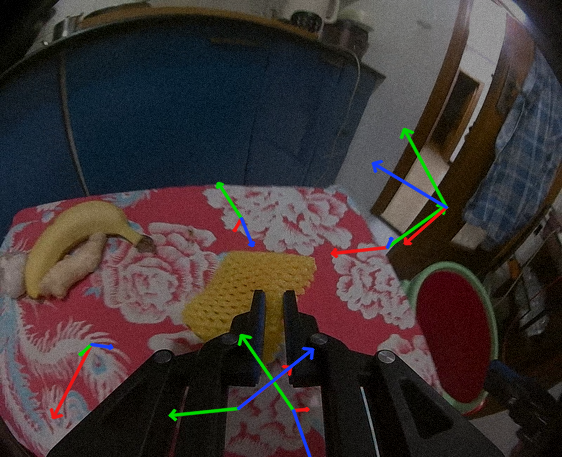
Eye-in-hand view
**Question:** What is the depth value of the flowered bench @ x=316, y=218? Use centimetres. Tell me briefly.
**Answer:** Looks like 25.9 centimetres.

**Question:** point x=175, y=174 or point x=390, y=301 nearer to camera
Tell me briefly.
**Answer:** It looks like point x=390, y=301 is nearer.

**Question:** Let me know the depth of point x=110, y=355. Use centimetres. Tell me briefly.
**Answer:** Somewhere near 11.2 centimetres.

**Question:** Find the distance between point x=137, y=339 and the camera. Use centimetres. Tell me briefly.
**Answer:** 12.9 centimetres from the camera.

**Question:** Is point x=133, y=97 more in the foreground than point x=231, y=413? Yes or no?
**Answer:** no

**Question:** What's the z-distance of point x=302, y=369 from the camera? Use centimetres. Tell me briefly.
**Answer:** Somewhere near 6.6 centimetres.

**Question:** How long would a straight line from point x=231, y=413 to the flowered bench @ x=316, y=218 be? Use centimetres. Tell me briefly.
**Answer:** About 22.2 centimetres apart.

